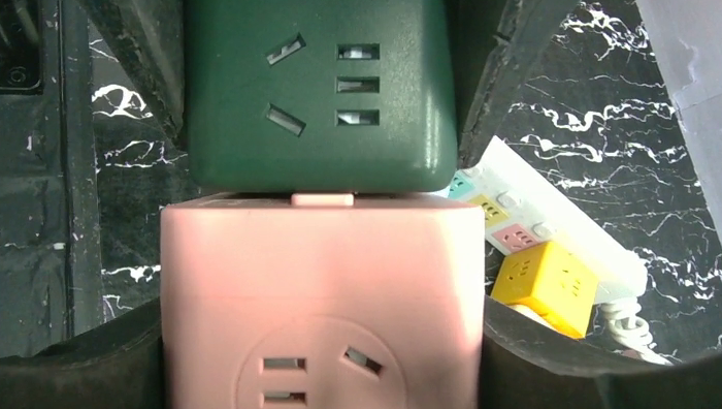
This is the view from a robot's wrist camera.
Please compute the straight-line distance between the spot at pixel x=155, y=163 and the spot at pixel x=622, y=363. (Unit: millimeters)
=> 335
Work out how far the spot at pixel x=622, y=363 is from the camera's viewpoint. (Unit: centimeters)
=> 6.4
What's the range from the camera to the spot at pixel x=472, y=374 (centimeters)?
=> 8.1
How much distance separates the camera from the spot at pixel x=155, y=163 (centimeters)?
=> 33.2
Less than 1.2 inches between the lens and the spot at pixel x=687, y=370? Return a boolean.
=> False
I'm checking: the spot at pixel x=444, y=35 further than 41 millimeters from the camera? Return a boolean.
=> True
